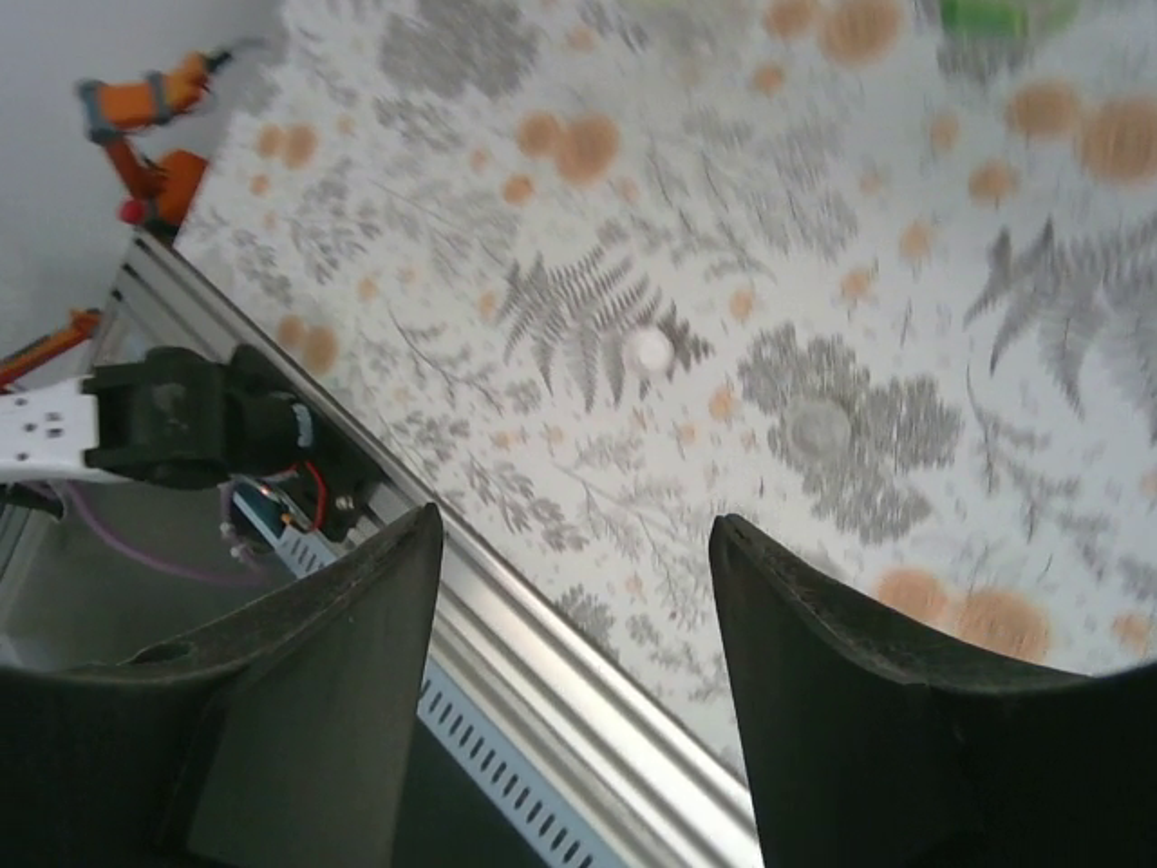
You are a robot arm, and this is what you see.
the small white plastic cap at 648,348_width (inches): 1.2
